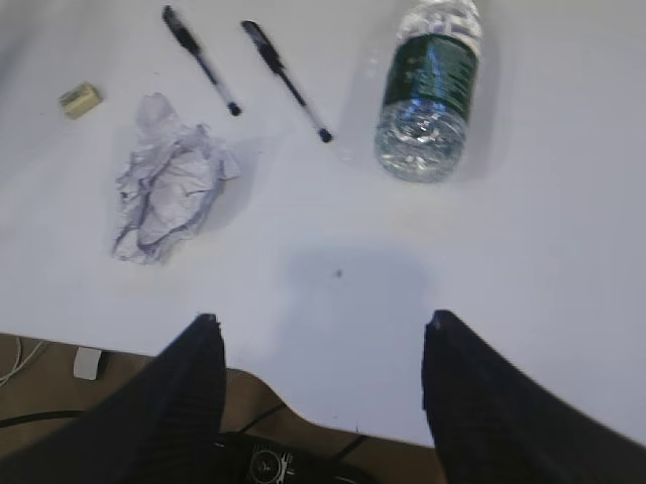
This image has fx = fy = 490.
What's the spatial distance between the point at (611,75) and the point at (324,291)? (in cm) Best guess: 25.9 centimetres.
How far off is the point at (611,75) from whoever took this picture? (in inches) 14.2 inches or so.
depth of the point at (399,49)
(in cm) Approximately 35.2 centimetres.
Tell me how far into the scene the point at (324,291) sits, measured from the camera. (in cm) Estimated at 34.3 centimetres.
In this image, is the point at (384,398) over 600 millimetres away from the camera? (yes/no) no
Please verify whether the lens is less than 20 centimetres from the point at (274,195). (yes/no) no
